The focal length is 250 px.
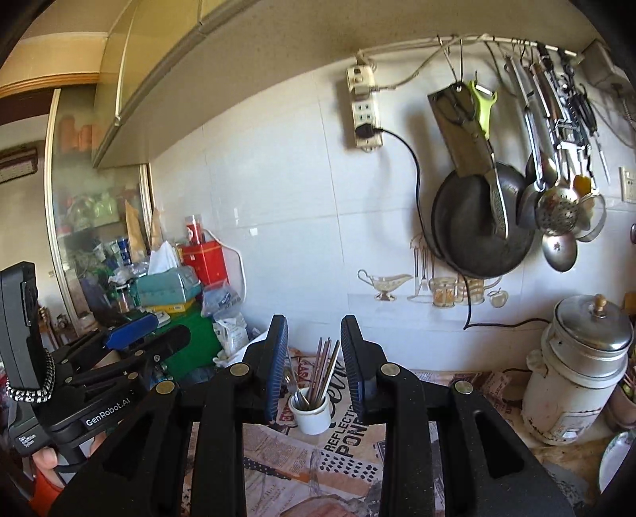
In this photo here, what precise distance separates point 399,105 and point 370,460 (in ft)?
2.45

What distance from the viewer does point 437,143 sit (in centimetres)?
41.2

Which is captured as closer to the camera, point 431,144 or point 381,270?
point 431,144

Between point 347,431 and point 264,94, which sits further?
point 264,94

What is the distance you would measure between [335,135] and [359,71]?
0.17 metres

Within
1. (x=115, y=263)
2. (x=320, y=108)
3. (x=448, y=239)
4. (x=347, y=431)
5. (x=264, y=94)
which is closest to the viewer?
(x=448, y=239)

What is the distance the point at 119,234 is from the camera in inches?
33.68

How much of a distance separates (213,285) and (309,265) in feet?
1.02

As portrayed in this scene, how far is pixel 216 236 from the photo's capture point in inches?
31.00

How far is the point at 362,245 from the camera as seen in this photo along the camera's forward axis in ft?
1.84

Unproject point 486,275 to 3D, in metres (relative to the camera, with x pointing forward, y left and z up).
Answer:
(0.397, -0.347, -0.026)

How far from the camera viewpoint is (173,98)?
44.7 centimetres

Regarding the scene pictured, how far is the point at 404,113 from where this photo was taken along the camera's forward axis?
0.42m

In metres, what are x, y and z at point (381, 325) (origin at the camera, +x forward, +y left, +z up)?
(0.594, -0.177, -0.160)

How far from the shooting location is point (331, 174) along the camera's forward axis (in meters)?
0.55

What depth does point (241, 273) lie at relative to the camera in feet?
2.53

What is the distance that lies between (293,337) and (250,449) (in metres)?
0.38
